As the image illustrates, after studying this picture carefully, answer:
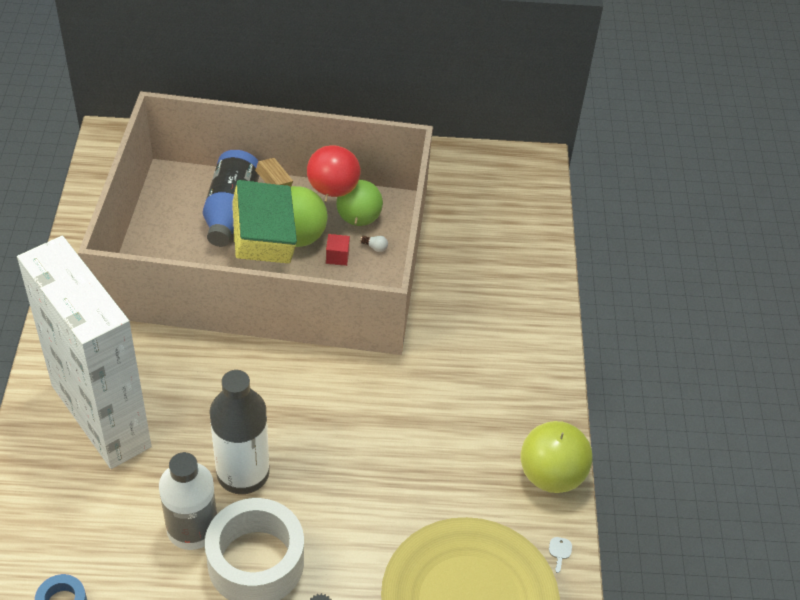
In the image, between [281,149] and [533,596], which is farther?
[281,149]

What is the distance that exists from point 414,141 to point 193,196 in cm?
31.8

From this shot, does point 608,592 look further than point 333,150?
Yes

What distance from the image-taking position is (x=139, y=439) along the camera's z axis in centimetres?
147.0

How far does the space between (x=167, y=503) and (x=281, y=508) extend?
127mm

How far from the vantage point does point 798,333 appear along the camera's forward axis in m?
2.655

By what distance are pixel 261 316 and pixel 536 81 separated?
0.532 meters

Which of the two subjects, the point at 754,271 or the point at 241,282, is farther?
the point at 754,271

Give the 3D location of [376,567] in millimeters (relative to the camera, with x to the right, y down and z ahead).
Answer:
(-26, 298, 1410)

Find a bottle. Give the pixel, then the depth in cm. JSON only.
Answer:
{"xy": [239, 435], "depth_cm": 137.0}

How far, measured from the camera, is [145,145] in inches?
69.09

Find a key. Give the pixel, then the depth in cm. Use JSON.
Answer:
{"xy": [560, 550], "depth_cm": 143.3}

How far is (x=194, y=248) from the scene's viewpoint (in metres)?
1.700

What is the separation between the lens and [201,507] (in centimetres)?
135.6

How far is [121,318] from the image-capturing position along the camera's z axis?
1317mm

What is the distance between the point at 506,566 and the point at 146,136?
0.781 m

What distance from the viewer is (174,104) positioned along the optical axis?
172.2 centimetres

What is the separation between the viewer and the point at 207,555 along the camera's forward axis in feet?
4.449

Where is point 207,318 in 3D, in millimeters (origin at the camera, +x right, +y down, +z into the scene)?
(-242, 23, 1595)
